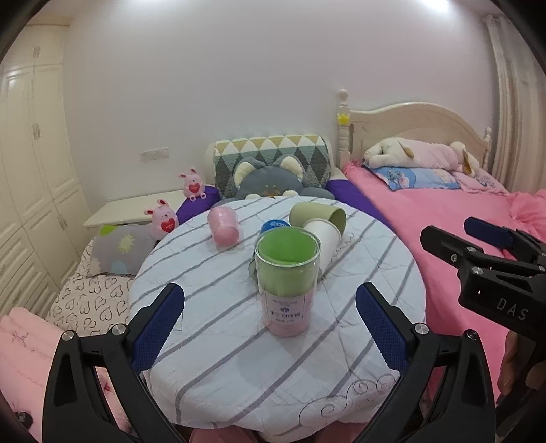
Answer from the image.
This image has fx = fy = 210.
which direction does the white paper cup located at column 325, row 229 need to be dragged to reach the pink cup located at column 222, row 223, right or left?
left
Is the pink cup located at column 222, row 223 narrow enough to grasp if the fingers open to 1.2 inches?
no
